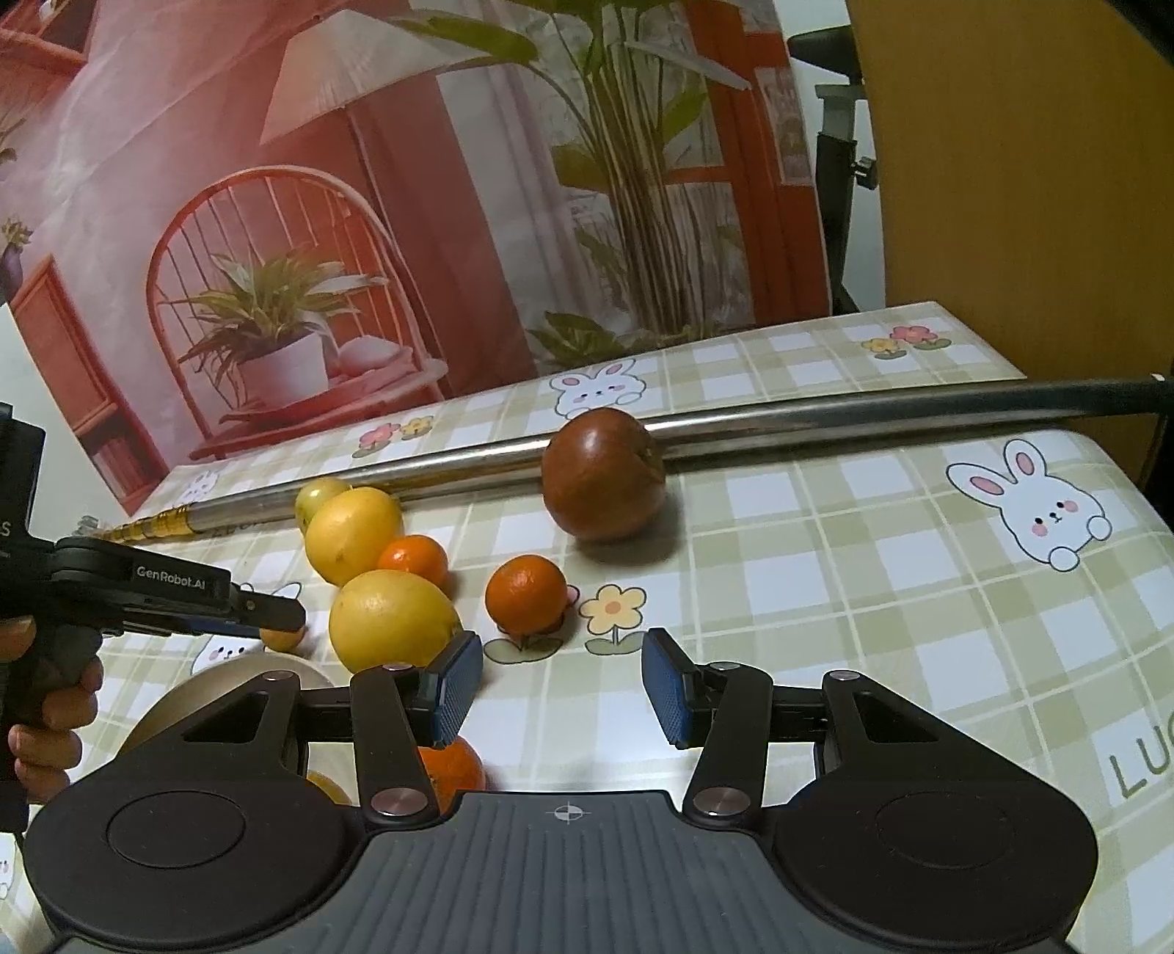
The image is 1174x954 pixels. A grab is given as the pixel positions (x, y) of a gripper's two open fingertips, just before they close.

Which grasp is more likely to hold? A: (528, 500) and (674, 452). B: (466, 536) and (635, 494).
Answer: A

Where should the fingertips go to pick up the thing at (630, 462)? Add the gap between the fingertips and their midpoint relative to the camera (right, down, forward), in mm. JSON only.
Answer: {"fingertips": [[519, 501], [691, 464]], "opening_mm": 88, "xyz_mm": [20, -15, 269]}

